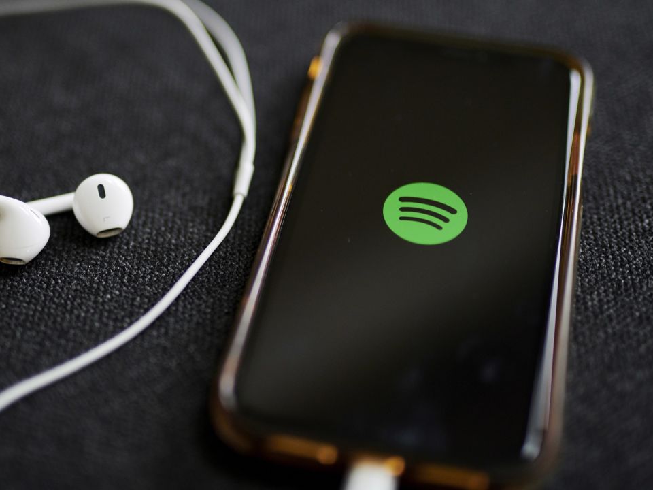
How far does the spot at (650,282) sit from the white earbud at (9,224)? approximately 6.0 in
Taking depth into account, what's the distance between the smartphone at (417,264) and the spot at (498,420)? approximately 1.6 in
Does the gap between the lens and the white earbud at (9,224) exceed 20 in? no
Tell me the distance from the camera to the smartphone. approximately 9.3 in
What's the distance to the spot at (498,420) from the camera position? approximately 8.4 in
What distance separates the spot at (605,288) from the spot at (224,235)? approximately 3.6 in
